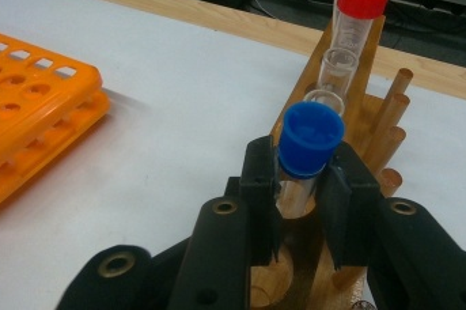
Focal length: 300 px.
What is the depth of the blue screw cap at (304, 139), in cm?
7.1
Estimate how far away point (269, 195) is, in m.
0.074
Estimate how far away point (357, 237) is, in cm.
7.7
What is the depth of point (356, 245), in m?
0.078
